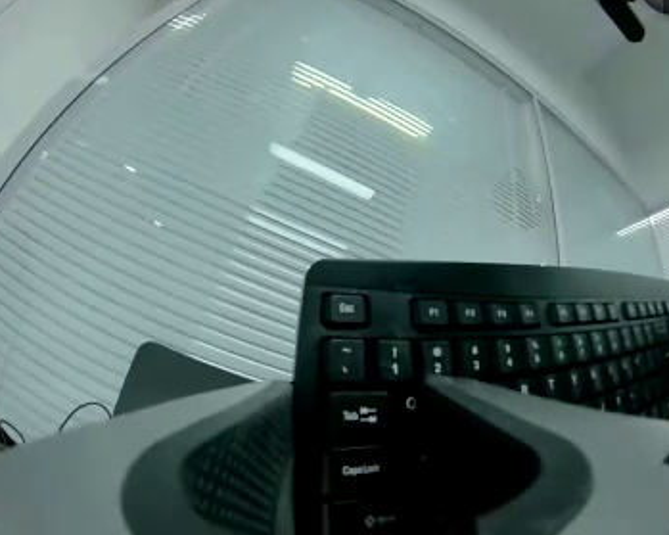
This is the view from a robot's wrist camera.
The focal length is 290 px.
Which would the camera see as farther away: the spot at column 438, row 45 or the spot at column 227, row 125? Reply in plain English. -> When the spot at column 438, row 45 and the spot at column 227, row 125 are compared by camera distance, the farther is the spot at column 438, row 45.
I want to know how far the spot at column 466, row 221 is from the camera. In inches, please. Reply in plain English. -> The distance between the lens and the spot at column 466, row 221 is 24.5 inches.
Estimate how far from the lens the spot at column 115, row 208 is. In inches, please. Reply in plain English. -> The distance from the camera to the spot at column 115, row 208 is 15.0 inches.
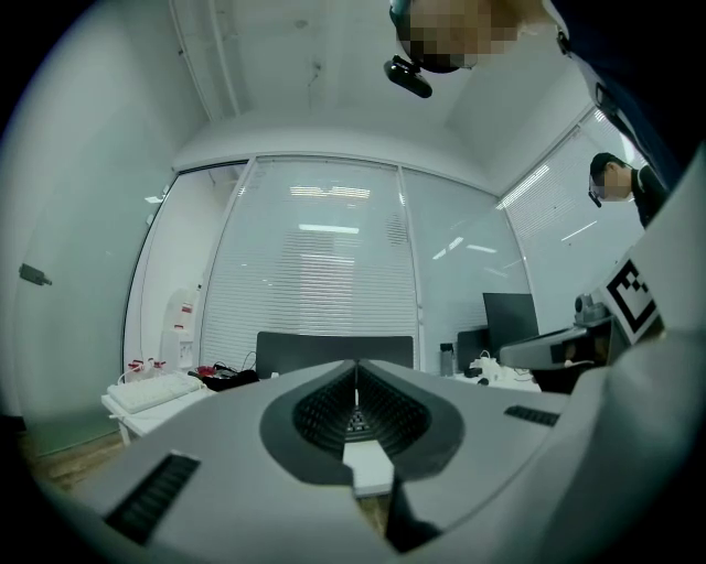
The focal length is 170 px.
Which would the camera see as farther away: the spot at column 355, row 176 or the spot at column 466, row 151? Reply in plain English. -> When the spot at column 355, row 176 and the spot at column 466, row 151 are compared by camera distance, the farther is the spot at column 466, row 151.
I want to know how far the spot at column 205, row 285 is from the camera. In inches, please. Reply in plain English. -> The distance between the lens and the spot at column 205, row 285 is 29.4 inches.
Estimate how far from the lens the spot at column 291, row 228 is. In inches, please. Reply in plain English. -> The distance from the camera to the spot at column 291, row 228 is 37.0 inches.
